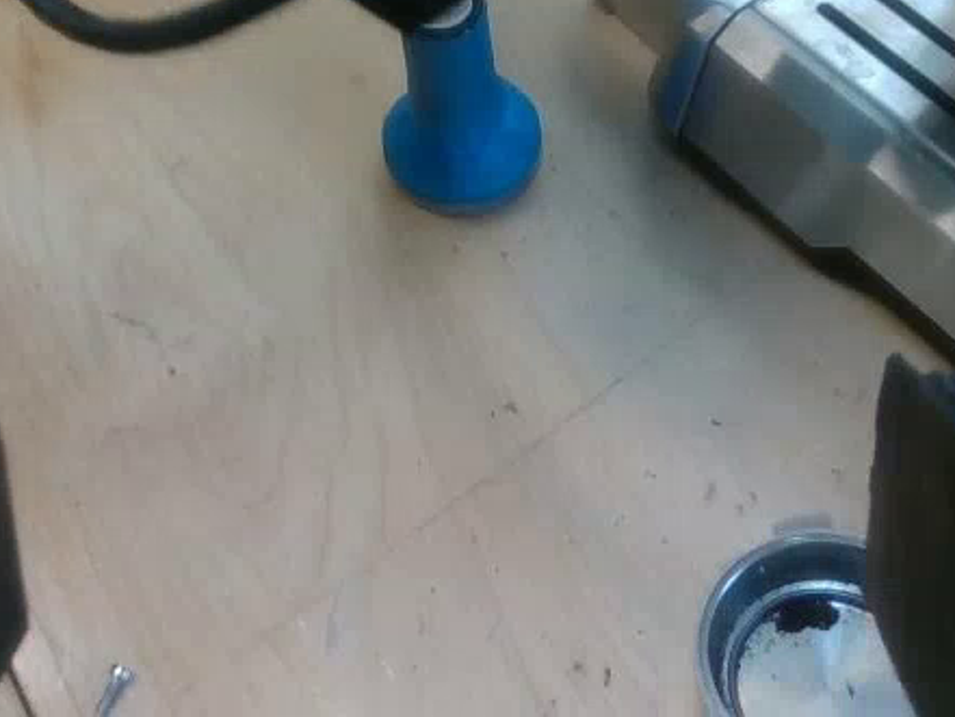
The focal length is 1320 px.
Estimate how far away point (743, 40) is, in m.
0.374
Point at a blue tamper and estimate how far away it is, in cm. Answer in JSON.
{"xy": [462, 137], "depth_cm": 40.1}
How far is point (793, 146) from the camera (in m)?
0.366
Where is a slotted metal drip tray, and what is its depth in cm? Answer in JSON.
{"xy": [908, 100], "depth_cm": 35.3}
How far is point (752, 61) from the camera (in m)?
0.371
